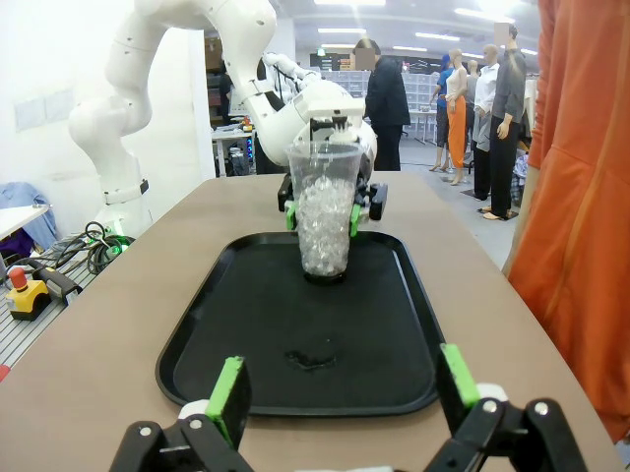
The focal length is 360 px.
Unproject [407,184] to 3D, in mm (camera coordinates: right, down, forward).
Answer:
(224, -142, 781)

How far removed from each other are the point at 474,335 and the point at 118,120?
31.69 inches

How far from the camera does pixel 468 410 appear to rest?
0.094 meters

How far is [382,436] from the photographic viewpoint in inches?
8.82

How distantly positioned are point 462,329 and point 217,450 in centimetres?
29.3

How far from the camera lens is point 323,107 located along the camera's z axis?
44.8cm

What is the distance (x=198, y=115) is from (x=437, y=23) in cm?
433.0

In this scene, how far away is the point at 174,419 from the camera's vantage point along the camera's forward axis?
0.803ft

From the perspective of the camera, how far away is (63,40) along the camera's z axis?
5.071 feet

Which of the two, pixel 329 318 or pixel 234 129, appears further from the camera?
pixel 234 129

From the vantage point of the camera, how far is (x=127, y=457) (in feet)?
0.248

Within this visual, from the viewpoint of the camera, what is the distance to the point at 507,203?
2832mm

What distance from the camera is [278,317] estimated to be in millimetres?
362

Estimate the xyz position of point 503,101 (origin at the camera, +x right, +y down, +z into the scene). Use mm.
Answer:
(1596, -1189, 2463)

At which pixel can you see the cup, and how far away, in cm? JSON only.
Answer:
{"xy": [323, 211], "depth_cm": 37.6}

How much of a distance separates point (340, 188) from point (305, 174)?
3.8 centimetres

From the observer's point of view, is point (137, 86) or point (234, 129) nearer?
point (137, 86)

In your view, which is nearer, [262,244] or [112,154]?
[262,244]
